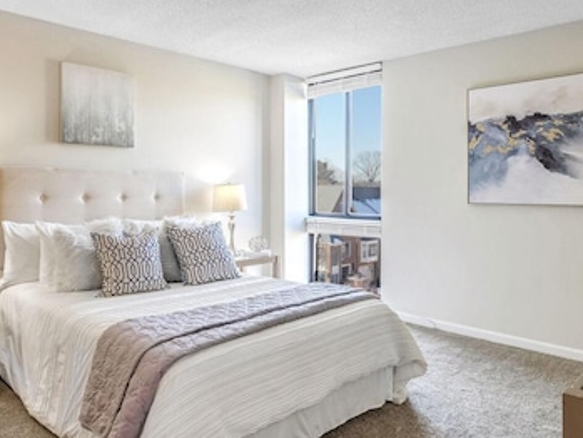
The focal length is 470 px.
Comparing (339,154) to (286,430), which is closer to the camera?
(286,430)

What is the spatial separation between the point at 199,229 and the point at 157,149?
3.61 feet

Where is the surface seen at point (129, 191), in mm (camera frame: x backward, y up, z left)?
(-3631, 227, 1312)

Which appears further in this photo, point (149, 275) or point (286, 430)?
point (149, 275)

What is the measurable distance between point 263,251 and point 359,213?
3.82 ft

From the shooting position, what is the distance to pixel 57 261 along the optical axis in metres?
2.70

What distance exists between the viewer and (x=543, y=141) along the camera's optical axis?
3700 mm

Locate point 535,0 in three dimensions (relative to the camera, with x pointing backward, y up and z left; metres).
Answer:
(-3.11, 1.40, -1.53)

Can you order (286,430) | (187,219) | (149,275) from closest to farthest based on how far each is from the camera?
(286,430) → (149,275) → (187,219)

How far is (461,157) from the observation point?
4108 millimetres

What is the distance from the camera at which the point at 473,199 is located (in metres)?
4.05

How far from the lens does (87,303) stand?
96.0 inches

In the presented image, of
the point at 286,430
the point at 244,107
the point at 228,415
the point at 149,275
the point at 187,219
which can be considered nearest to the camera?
the point at 228,415

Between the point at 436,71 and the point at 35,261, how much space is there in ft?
11.6

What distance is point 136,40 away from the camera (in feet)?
12.0

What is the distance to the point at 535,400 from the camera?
2980 millimetres

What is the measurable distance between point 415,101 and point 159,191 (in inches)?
94.6

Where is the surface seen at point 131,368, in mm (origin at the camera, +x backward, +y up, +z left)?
(-1831, -583, 640)

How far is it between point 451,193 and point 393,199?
52 centimetres

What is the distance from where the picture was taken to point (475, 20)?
11.3 ft

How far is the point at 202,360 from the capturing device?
1850mm

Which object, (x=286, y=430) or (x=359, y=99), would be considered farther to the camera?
(x=359, y=99)

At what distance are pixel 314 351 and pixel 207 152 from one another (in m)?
2.60
